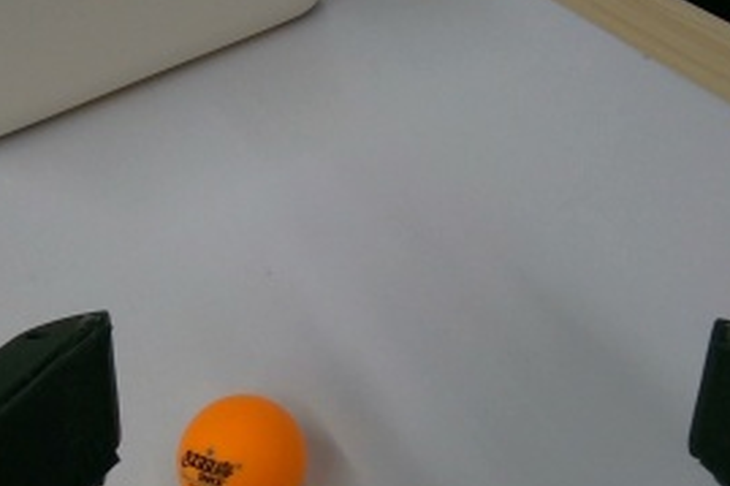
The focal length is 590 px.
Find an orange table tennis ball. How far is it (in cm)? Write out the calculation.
Position in the image: (242, 441)
Endpoints: (177, 460), (305, 460)
Size in the image = 305 − 177 = 128 px
Physical size ≈ 3.8 cm
Depth = focal length × physical size ÷ size in the image = 590 × 3.8 ÷ 128 = 17.5 cm
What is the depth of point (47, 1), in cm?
26.5
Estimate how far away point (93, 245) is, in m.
0.27
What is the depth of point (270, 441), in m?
0.17
